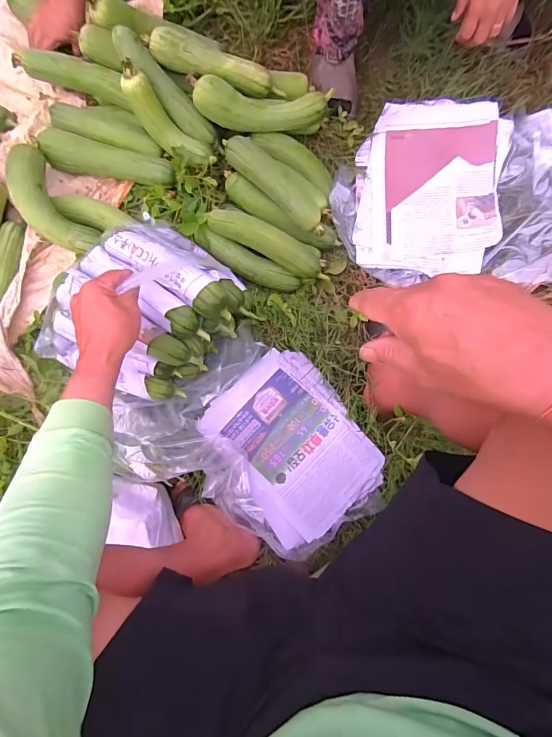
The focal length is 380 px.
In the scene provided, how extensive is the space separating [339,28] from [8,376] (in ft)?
2.782

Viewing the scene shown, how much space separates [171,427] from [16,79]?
797 mm

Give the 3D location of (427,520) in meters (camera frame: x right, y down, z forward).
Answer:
(0.158, 0.158, 0.391)

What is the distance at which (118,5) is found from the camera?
68.5 cm

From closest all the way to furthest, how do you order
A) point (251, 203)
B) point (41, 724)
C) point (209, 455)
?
point (41, 724) < point (209, 455) < point (251, 203)

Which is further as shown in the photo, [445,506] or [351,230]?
[351,230]

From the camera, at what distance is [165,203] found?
73.0 centimetres

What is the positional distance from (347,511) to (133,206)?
710mm

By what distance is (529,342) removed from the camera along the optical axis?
197mm

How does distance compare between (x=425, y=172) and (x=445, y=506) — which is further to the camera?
(x=425, y=172)

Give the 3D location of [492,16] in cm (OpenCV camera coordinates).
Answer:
(32.5, -52.9, 56.5)

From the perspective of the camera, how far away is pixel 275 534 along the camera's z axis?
2.182 ft

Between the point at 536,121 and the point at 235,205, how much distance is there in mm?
559

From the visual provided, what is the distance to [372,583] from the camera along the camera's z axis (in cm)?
40.1

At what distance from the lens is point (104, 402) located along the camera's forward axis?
41.2 cm

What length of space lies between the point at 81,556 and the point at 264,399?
0.414 meters

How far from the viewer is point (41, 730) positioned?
216mm

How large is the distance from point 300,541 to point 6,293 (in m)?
0.712

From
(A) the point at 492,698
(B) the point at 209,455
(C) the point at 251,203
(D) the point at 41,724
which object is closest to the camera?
(D) the point at 41,724

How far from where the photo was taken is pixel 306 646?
1.213 ft

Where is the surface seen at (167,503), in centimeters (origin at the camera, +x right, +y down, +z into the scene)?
(-18.5, 23.0, 64.0)

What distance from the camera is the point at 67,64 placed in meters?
0.689

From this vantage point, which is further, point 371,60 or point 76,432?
point 371,60
